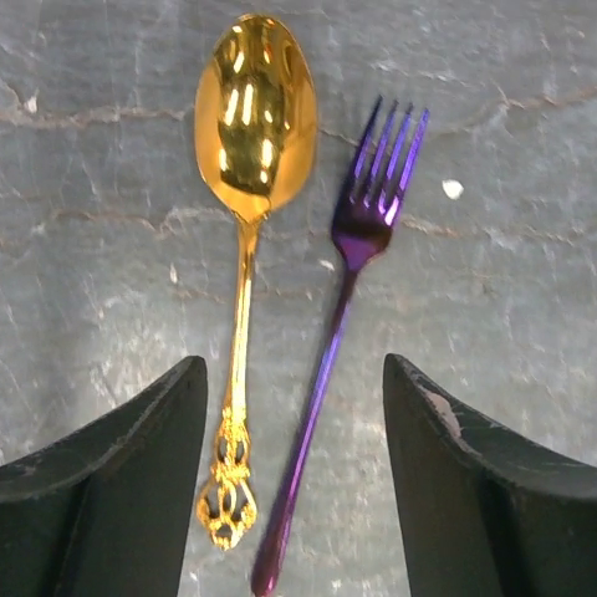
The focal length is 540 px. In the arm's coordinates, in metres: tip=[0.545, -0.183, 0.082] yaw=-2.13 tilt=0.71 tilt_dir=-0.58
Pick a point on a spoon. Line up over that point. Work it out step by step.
Spoon: pixel (256, 93)
Spot straight below the gripper: (291, 318)
Error right in the image ≈ -0.010 m
Error up in the image ≈ 0.078 m
Image right, in the arm's axes = (cos(yaw), sin(yaw)) = (cos(-2.13), sin(-2.13)) = (-0.531, -0.848)
Image up, in the arm's axes = (-sin(yaw), cos(yaw)) = (0.848, -0.531)
Move = error right × image right + error up × image up = -0.010 × (-0.531, -0.848) + 0.078 × (0.848, -0.531) = (0.071, -0.033) m
Target = tip + move = (0.545, -0.183) + (0.071, -0.033) = (0.616, -0.216) m
Length of the move = √(0.071² + (-0.033)²) = 0.078 m
Lined up already (within 0.02 m)? 0.078 ≥ 0.02, so no
